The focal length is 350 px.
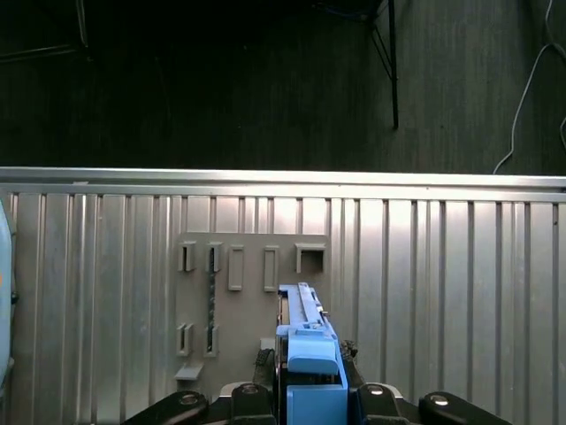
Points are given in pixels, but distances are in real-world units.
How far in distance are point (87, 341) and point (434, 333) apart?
18.79 inches

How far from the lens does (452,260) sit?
1.571 feet

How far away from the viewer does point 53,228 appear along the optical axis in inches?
18.86

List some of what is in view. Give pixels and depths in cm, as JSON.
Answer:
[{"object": "disk", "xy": [305, 346], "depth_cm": 12.9}, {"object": "grey fixture plate", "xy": [248, 302], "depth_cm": 46.8}]

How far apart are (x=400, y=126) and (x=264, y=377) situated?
1298mm

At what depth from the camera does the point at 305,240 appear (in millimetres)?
472

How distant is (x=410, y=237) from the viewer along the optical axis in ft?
1.58

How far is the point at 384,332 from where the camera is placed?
1.566ft

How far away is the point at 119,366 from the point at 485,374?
1.646ft

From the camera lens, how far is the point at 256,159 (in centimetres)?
128.7

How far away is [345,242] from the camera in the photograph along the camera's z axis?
1.578 ft

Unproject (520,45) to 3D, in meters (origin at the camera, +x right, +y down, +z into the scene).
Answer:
(0.887, -0.637, 1.292)

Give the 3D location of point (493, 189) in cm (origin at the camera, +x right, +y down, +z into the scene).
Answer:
(29.2, -3.8, 48.2)

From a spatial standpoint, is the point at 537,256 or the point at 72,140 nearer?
the point at 537,256

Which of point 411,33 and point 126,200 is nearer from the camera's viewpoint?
point 126,200

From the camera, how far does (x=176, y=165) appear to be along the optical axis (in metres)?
1.30

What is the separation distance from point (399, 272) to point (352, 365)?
1.222ft
